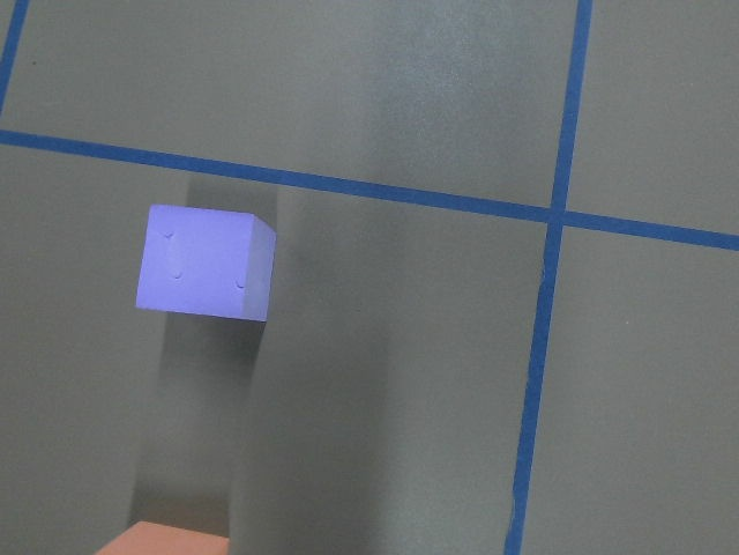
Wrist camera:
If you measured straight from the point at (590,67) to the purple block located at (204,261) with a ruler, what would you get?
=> around 28.7 centimeters
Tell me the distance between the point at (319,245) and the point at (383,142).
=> around 8.4 centimeters
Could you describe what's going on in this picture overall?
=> A purple block sits on a plain grey surface marked with crossing lines, casting soft shadows around it. Part of an orange or salmon object pokes in at the bottom edge, towards the left. The rest of the surface is mostly empty.
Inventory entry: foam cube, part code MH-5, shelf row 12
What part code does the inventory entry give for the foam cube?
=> MH-5
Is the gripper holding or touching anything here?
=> No gripper fingers are in view, and nothing can be seen being held.
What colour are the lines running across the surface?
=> Dark blue
